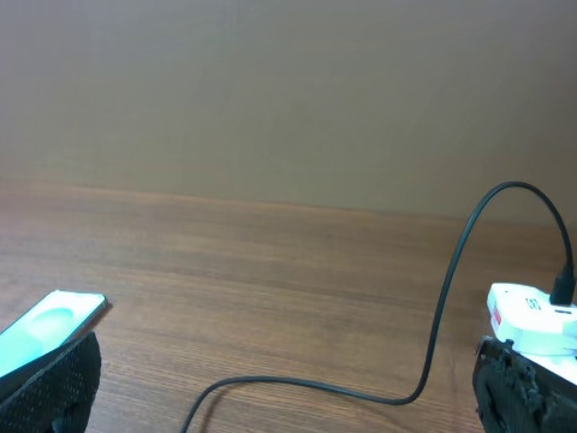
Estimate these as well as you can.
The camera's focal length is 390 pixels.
- How much further from the camera does the surface at x=231, y=223 appear to be than the surface at x=172, y=282? A rough figure will do.
- 132 millimetres
- Which one is less deep in the scene, the surface at x=295, y=398 or the surface at x=25, y=96?
- The surface at x=295, y=398
- Is the distance from the camera to the surface at x=513, y=367 greater than the distance to the surface at x=332, y=344? Answer yes or no.
- No
- Work out how far the surface at x=129, y=28 is from the camera's viewpoint. A rough figure will do.
- 574 millimetres
